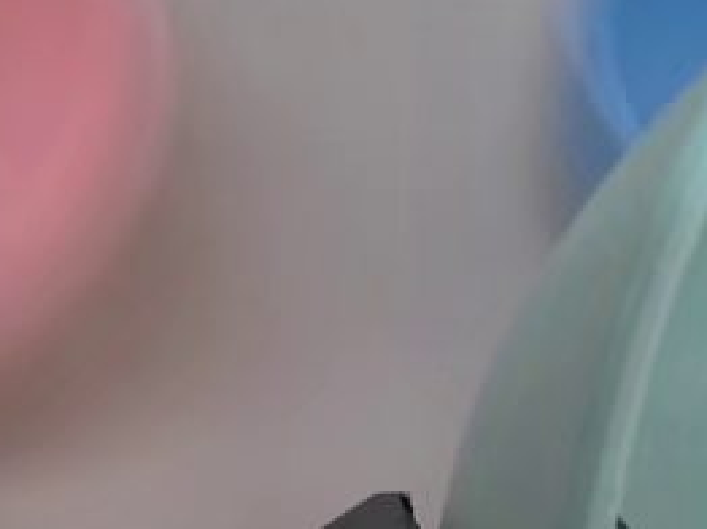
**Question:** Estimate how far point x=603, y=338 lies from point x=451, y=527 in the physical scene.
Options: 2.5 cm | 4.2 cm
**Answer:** 2.5 cm

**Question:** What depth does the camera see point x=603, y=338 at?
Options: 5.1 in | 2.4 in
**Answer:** 2.4 in

